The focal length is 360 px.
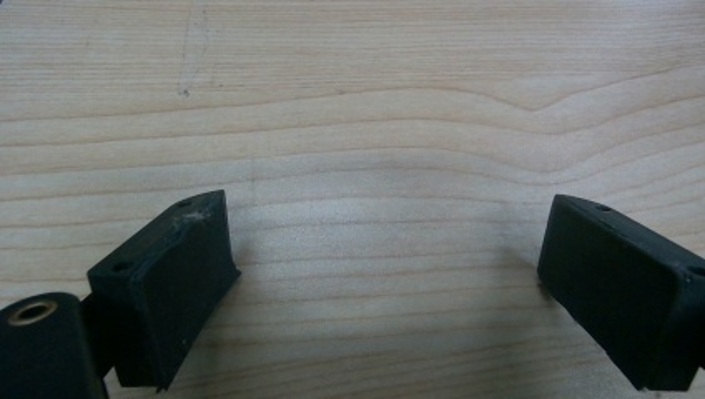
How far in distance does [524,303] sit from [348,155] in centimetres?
6.7

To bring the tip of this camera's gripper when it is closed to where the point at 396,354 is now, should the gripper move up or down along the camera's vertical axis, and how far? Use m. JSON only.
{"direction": "down", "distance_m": 0.032}

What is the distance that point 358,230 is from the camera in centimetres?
10.6

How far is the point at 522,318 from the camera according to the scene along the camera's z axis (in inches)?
3.71

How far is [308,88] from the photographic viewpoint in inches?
5.08

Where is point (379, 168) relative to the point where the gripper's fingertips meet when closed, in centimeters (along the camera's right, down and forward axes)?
(-0.1, -1.7, 0.1)

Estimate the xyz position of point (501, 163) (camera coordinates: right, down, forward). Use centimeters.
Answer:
(4.8, -1.2, 11.5)

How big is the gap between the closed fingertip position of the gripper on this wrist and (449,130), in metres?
0.04

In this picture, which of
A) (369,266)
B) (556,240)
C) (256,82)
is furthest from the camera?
(256,82)

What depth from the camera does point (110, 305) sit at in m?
0.06

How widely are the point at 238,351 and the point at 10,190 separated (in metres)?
0.09

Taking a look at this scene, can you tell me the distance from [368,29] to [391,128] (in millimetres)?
49

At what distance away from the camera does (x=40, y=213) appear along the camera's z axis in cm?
10.7

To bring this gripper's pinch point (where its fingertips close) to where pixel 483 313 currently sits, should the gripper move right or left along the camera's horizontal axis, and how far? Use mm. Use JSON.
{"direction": "right", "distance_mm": 25}

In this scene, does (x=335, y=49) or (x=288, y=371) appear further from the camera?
(x=335, y=49)

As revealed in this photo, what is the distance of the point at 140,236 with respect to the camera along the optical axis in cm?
6.6

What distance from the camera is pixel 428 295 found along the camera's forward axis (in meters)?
0.10

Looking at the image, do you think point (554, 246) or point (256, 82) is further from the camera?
point (256, 82)

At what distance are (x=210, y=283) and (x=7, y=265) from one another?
0.234ft

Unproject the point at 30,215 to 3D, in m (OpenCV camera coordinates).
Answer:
(-0.096, 0.005, 0.107)

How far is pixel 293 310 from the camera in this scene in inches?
3.76

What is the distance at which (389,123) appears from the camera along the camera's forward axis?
0.12 m

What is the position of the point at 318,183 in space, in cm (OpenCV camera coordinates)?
(-1.1, -0.5, 11.2)

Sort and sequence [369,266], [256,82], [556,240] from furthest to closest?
[256,82] → [369,266] → [556,240]

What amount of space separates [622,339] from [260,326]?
0.08 metres

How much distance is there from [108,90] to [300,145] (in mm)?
74

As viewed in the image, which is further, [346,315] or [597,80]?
[597,80]
